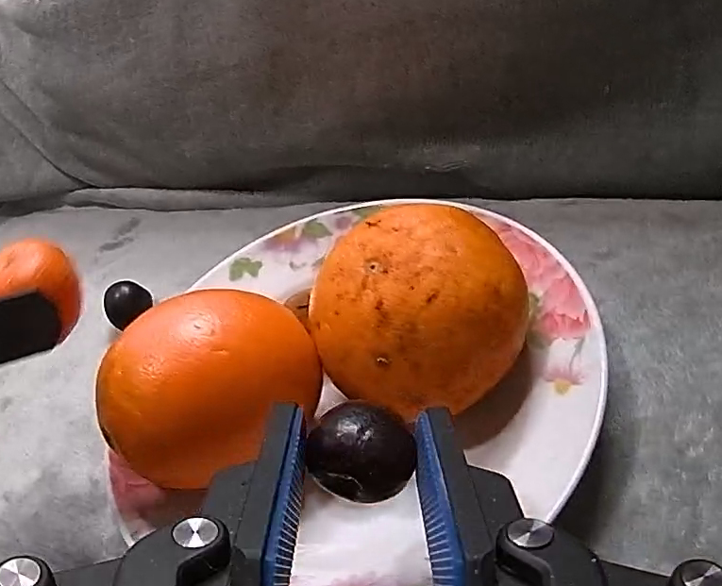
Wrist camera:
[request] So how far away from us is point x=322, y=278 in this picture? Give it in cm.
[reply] The distance from the camera to point x=322, y=278 is 19.2 centimetres.
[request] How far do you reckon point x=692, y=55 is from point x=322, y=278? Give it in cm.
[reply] Point x=692, y=55 and point x=322, y=278 sit about 17.4 centimetres from each other.
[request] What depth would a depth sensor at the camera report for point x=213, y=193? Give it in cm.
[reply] From the lens, point x=213, y=193 is about 36.9 centimetres away.
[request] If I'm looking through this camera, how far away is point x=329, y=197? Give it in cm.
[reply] Measured from the camera, point x=329, y=197 is 32.7 centimetres away.
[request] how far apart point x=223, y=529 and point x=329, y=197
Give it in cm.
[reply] The estimated distance from point x=329, y=197 to point x=223, y=529 is 26.4 centimetres.
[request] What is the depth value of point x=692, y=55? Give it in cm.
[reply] The z-distance from the camera to point x=692, y=55 is 19.5 centimetres.
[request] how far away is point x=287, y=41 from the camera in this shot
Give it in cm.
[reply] The camera sees point x=287, y=41 at a depth of 25.2 centimetres.
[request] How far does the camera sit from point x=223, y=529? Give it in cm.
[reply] Point x=223, y=529 appears at a camera distance of 7.8 centimetres.
